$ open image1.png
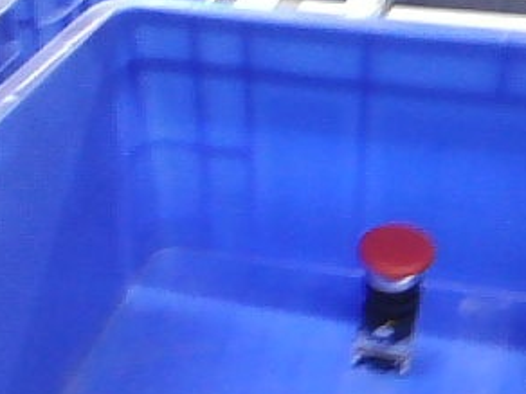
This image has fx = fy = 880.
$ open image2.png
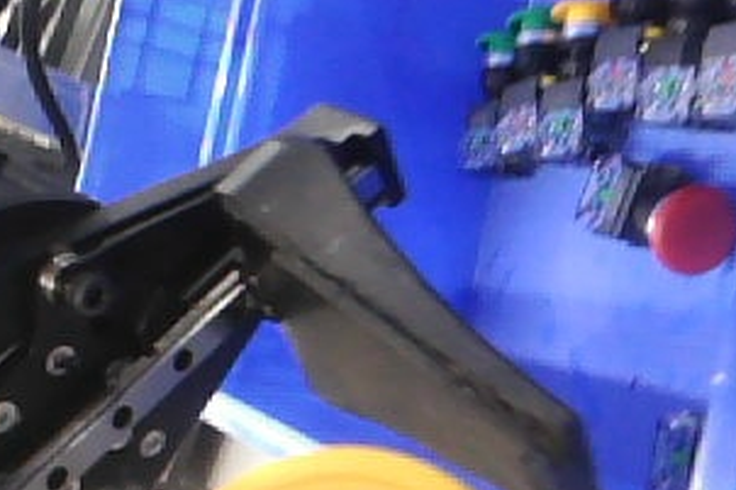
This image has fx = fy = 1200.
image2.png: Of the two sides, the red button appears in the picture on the right.
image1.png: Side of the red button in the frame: right.
